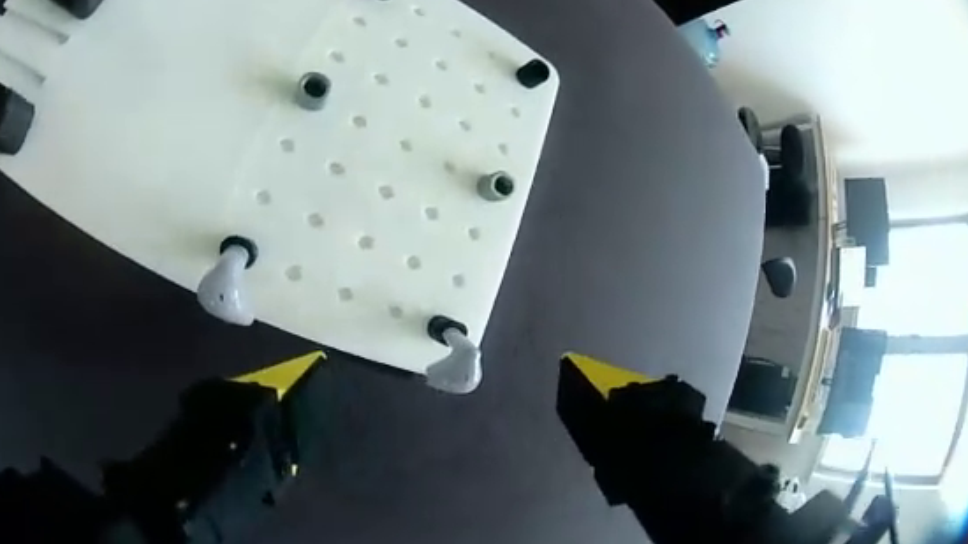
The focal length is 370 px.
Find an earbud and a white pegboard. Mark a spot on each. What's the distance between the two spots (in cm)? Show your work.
Earbud: at (453, 367), depth ≈ 11.0 cm
White pegboard: at (178, 13), depth ≈ 9.8 cm
Offset across the image ≈ 16.8 cm
Depth offset = 11.0 − 9.8 = 1.2 cm
Total distance = √(offset across the image² + depth offset²) = √(16.8² + 1.2²) = 16.8 cm
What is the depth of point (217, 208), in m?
0.11
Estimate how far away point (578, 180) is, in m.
0.19
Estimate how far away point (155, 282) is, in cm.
10.1
